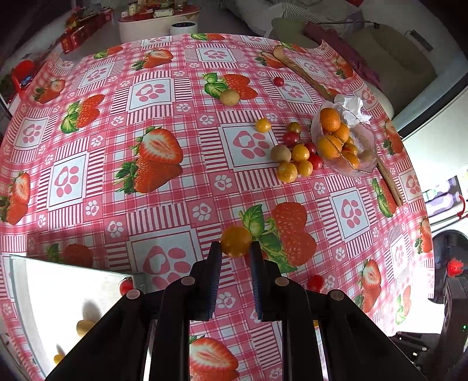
### The wooden stick @ (304, 73) is the target. Which way does the lone brownish fruit @ (230, 97) have to move in the image to reach it, right or left?
right

### versus the red tomato @ (278, 81), is the yellow-orange cherry tomato @ (235, 240) farther or closer in camera depth?
closer

### Is the yellow-orange cherry tomato @ (235, 240) at a smaller or larger distance from the camera than the lone brownish fruit @ (230, 97)? Say closer or farther.
closer

### Which way, up or down in the image, would the lone brownish fruit @ (230, 97) have to slide to end up at the yellow-orange cherry tomato @ (235, 240)?
down

### If the robot picked up the yellow-orange cherry tomato @ (235, 240), which way would it have to carry it in the image to reach the red tomato @ (278, 81), down or up?
up

